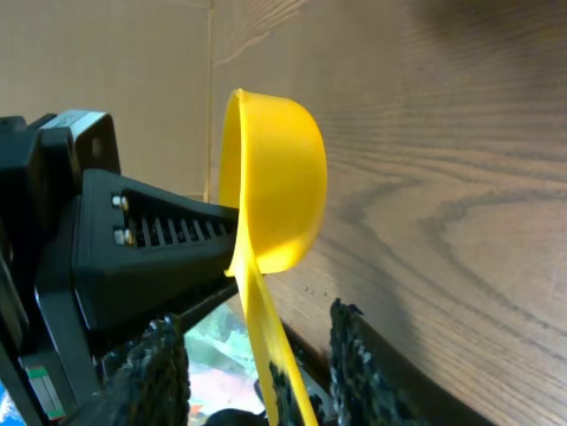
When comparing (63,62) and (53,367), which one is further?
(63,62)

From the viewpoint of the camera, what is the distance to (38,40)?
0.631 meters

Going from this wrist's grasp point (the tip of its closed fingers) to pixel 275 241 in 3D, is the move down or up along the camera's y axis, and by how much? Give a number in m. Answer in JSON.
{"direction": "up", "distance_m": 0.026}

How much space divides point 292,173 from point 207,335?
2.698 ft

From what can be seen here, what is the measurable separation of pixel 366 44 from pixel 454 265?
7.90 inches

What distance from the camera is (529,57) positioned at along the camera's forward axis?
0.219m

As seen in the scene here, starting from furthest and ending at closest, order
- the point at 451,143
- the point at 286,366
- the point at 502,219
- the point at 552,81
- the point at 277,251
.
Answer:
the point at 451,143 → the point at 502,219 → the point at 552,81 → the point at 277,251 → the point at 286,366

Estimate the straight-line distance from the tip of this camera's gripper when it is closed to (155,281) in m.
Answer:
0.037

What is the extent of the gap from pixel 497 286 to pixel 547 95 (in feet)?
0.357

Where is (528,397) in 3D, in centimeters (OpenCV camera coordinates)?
(13.4, 10.2, 22.6)

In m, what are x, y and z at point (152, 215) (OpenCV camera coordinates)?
(-0.051, 0.001, 0.144)

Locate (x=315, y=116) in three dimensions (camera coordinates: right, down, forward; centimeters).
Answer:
(3.4, -10.4, 42.0)

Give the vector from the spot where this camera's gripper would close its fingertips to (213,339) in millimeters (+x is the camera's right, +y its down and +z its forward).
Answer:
(-153, 256, 777)

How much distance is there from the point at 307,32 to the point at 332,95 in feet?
0.316

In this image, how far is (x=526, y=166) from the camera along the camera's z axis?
0.223 meters

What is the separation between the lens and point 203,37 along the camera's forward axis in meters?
0.762

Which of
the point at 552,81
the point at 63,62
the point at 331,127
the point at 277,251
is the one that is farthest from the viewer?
the point at 63,62

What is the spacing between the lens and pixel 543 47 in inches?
8.39

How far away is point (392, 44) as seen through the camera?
0.311 metres

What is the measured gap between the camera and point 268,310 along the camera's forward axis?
0.266 ft

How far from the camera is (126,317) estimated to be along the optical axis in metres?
0.111

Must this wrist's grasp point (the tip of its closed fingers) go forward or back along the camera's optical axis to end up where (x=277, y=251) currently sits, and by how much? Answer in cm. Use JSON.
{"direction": "forward", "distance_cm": 2.5}

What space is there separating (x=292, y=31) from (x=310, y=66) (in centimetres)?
7.1

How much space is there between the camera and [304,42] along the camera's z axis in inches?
17.37

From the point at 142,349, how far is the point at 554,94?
0.231 meters

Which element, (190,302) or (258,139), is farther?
(190,302)

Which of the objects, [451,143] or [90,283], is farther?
[451,143]
